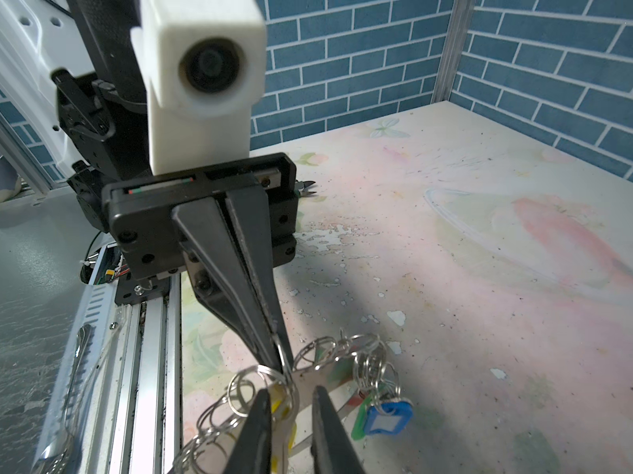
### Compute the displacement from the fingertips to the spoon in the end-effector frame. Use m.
Left 0.207 m, then down 0.176 m, then forward 0.073 m.

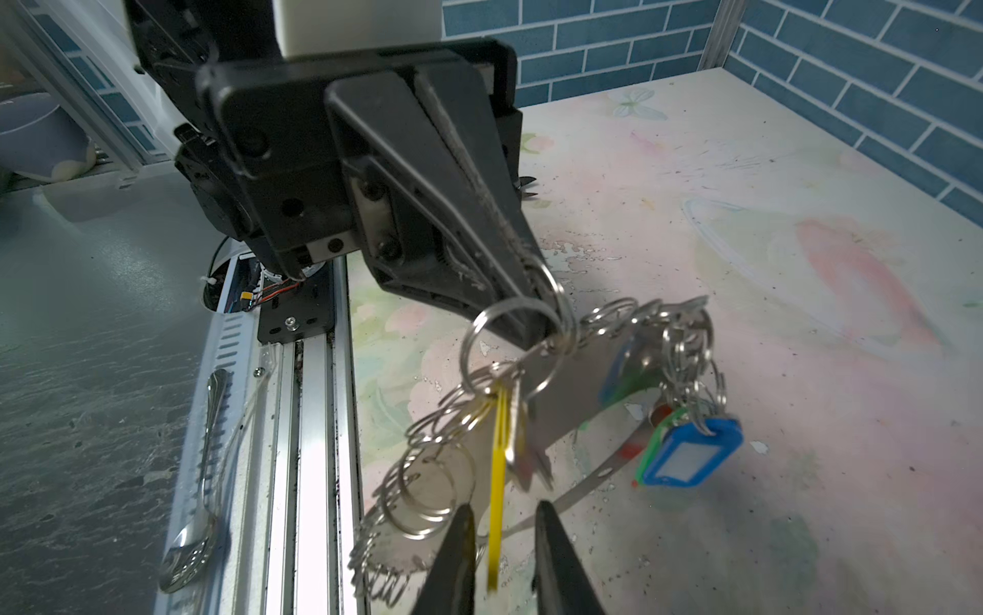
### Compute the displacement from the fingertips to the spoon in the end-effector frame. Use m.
Left 0.207 m, then down 0.144 m, then forward 0.086 m.

